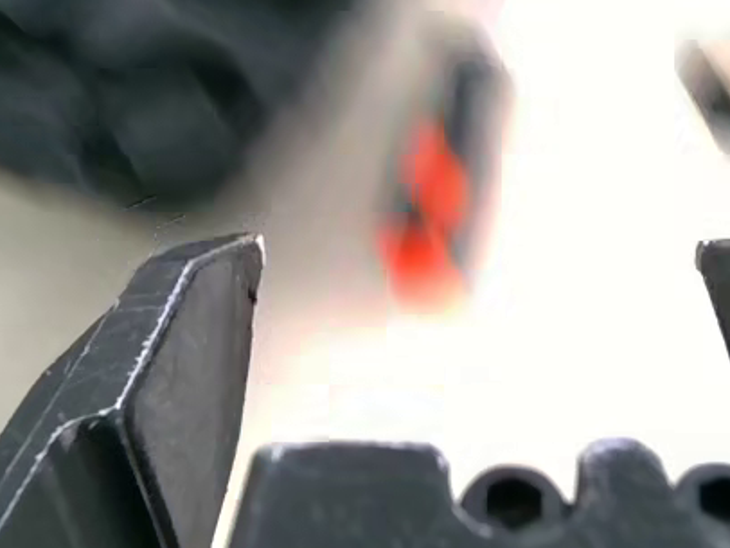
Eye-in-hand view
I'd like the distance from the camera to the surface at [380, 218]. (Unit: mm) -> The surface at [380, 218] sits about 219 millimetres away.
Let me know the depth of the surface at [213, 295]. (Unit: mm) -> Close to 84 millimetres.
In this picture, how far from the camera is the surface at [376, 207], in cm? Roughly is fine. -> The depth is 22 centimetres.
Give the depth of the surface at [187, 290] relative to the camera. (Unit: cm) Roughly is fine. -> Looks like 8 centimetres.
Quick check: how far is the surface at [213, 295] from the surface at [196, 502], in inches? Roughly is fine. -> About 1 inch.
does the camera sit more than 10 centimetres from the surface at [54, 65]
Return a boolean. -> True
